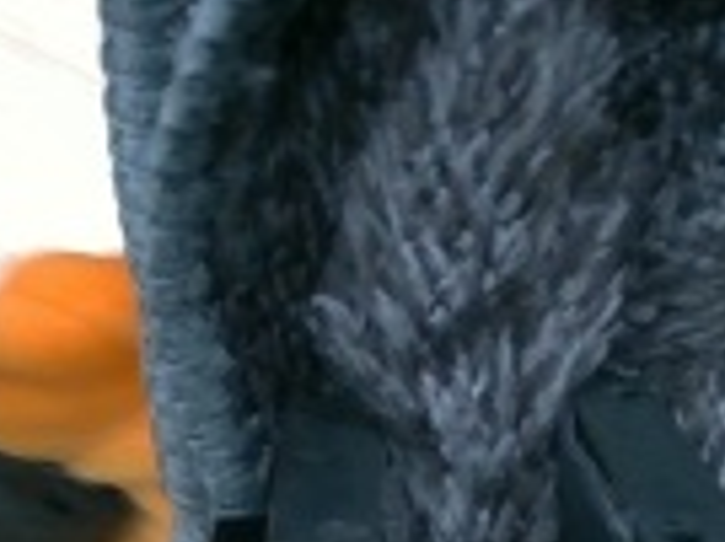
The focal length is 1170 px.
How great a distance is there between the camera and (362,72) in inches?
3.52

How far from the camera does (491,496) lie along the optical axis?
0.299ft

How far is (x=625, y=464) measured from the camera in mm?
84

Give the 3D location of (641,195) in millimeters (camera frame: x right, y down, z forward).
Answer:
(22, -6, 95)

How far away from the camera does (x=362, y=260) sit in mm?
91

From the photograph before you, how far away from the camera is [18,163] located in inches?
11.30

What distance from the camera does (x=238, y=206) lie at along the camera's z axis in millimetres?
91

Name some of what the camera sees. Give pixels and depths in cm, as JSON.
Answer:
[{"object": "grey fleece cover", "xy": [625, 88], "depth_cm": 9.2}]

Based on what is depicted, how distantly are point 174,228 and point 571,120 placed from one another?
0.102ft

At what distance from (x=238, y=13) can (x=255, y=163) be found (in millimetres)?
11

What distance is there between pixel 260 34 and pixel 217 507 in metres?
0.039

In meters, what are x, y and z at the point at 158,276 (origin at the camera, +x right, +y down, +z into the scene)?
(-0.016, 0.001, 0.092)

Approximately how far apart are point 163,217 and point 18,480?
39mm

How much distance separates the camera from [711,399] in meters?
0.105

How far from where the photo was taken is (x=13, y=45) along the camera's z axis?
0.311 m
